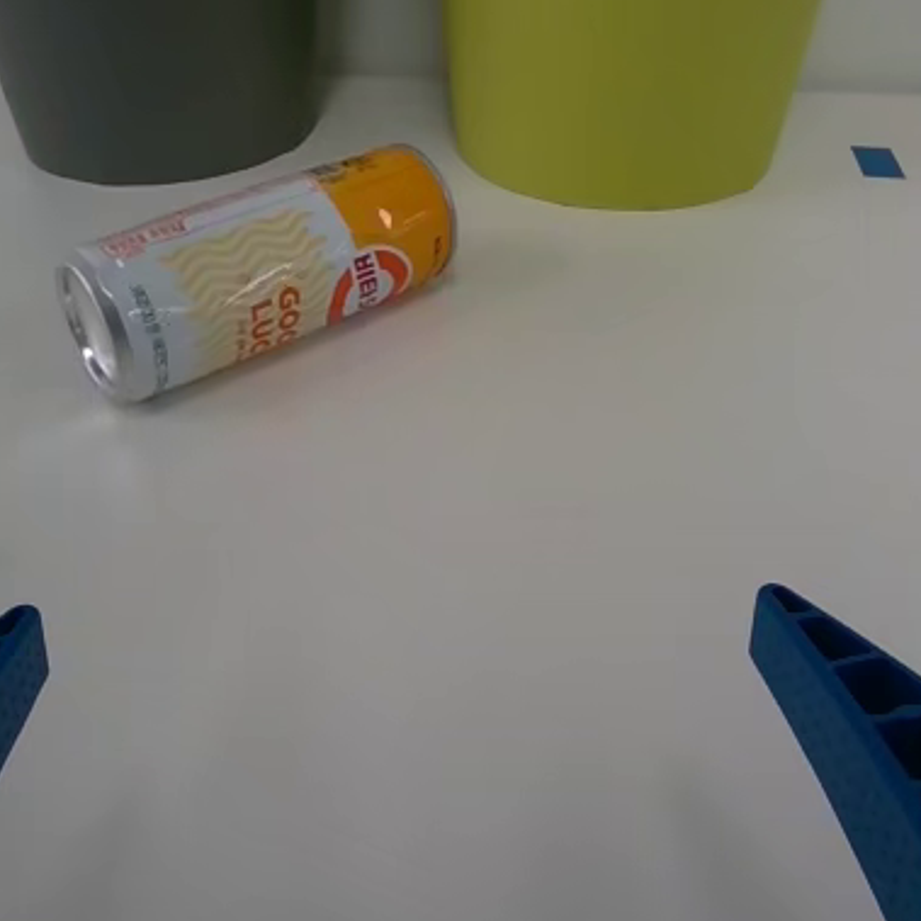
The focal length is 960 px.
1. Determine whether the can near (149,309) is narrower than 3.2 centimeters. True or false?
false
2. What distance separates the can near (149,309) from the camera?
Looking through the camera, the can near (149,309) is about 28.8 centimeters away.
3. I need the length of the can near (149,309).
The longest side of the can near (149,309) is approximately 13.6 centimeters.
